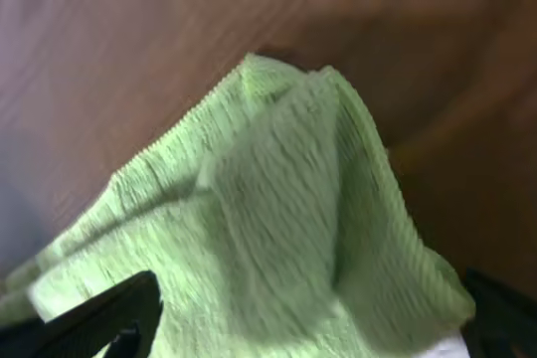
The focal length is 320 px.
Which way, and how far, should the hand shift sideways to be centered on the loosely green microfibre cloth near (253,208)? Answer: left by 0.7 inches
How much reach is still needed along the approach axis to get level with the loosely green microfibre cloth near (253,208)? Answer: 0.8 inches
